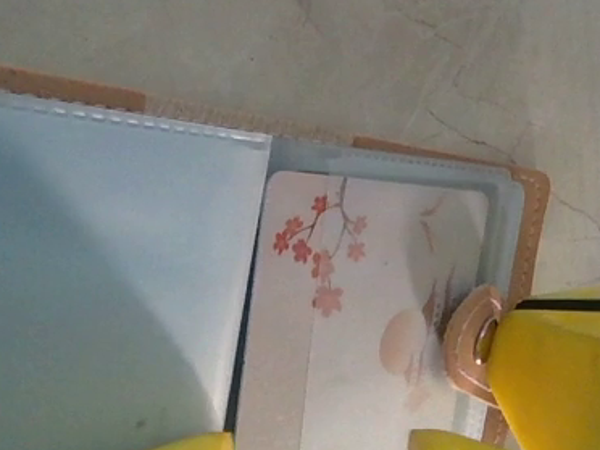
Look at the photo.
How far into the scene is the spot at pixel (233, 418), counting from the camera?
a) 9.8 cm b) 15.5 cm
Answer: a
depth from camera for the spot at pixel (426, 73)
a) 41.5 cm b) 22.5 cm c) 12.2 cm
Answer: c
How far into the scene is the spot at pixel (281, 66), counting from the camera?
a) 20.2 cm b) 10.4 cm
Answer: b
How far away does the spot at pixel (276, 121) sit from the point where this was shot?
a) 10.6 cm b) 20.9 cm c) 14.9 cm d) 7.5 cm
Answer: a
